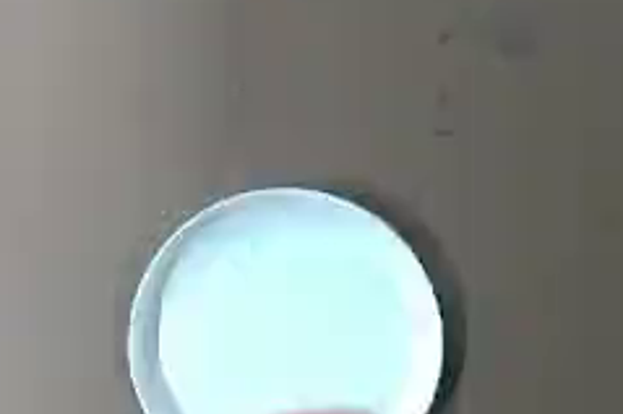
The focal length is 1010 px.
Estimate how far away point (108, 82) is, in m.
0.616
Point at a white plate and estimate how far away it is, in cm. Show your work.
Position in the image: (285, 305)
Edge pixels: (129, 343), (441, 343)
Size in pixels = 441 - 129 = 312 px
Actual size ~ 18.4 cm
Depth = focal length * actual size / size in pixels = 1010 * 18.4 / 312 = 59.6 cm
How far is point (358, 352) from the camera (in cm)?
60.4
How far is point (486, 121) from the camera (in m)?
0.594
